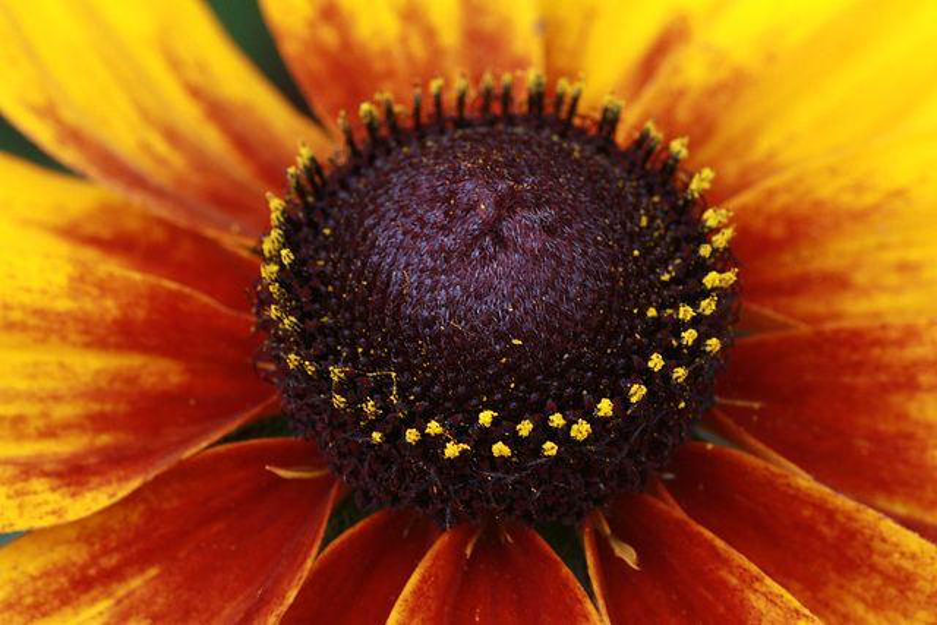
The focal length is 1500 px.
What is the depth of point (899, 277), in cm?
7.0
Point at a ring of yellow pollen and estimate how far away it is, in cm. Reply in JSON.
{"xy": [497, 305], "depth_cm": 6.1}
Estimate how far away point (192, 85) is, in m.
0.079
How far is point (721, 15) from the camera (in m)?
0.077
